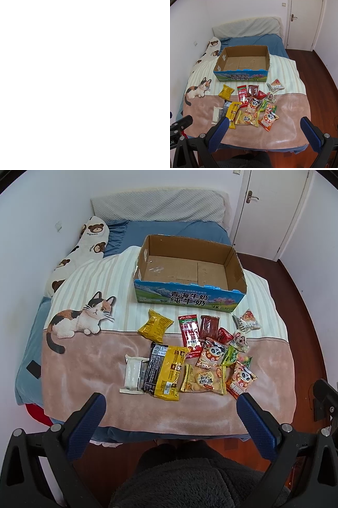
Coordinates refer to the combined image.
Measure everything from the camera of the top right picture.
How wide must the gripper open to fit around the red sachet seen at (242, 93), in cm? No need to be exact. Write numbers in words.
Six centimetres
